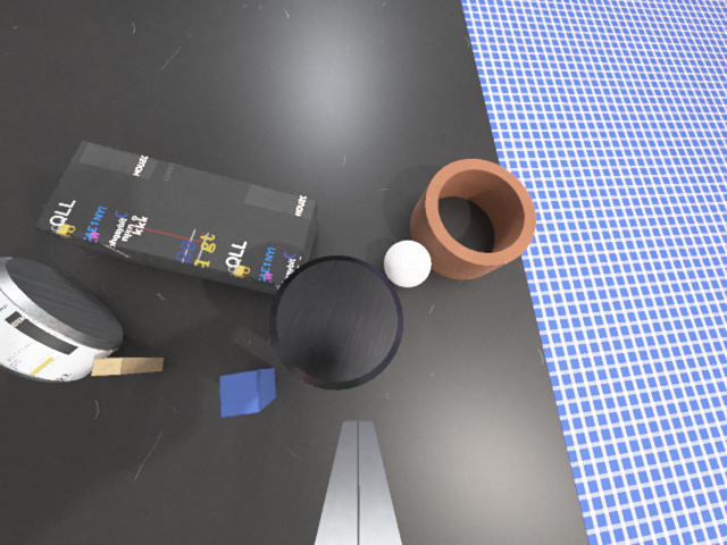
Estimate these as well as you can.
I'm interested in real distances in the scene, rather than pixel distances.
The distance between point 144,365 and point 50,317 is 6.3 cm.
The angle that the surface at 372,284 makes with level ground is 0°.
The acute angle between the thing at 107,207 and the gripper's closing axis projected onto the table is 12°.
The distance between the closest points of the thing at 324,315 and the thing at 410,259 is 3.4 cm.
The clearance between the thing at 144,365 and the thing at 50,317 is 0.4 cm.
